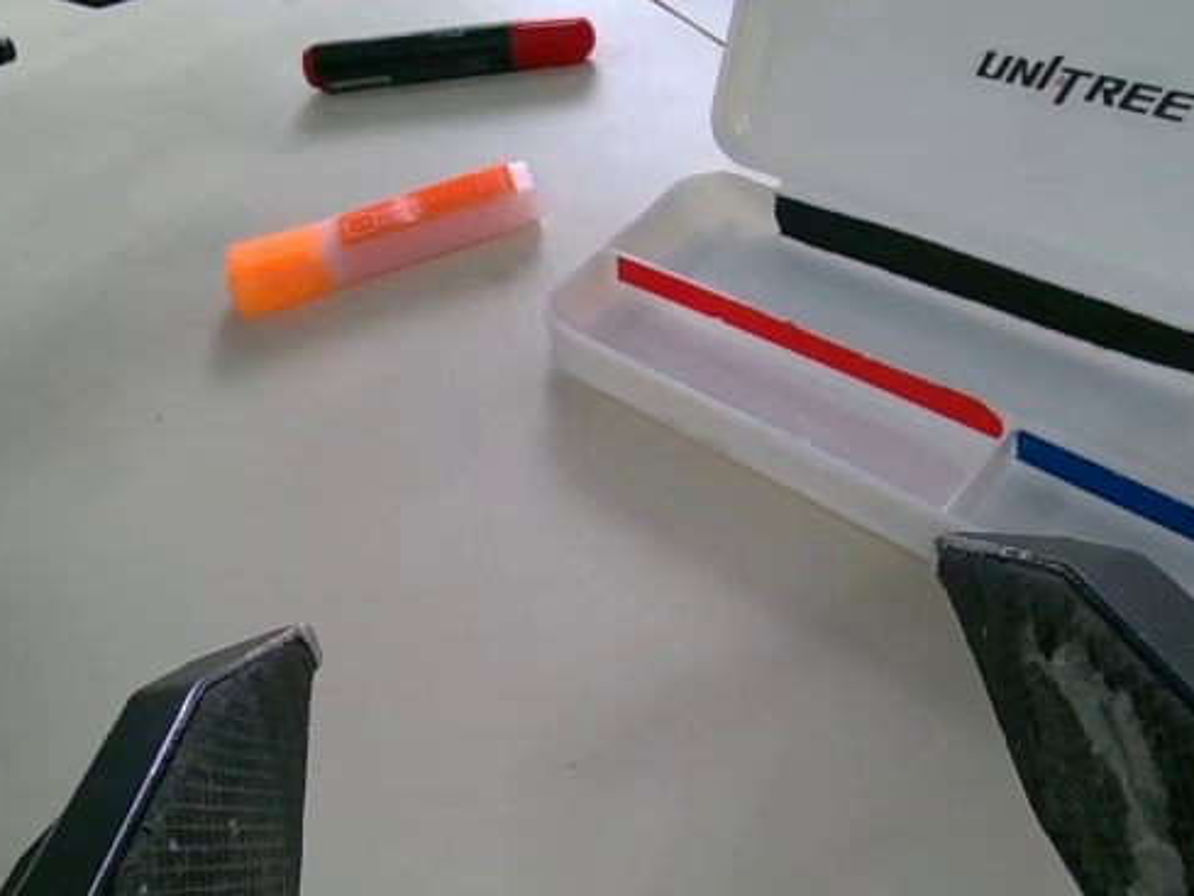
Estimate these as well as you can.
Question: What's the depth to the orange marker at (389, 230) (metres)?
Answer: It's 0.33 metres away.

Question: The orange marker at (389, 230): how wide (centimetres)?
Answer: That'd be about 2 centimetres.

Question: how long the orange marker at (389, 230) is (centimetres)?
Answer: That's around 11 centimetres.

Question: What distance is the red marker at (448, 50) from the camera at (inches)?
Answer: That's 15 inches.

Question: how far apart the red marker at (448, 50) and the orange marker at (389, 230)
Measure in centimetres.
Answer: Somewhere around 12 centimetres.

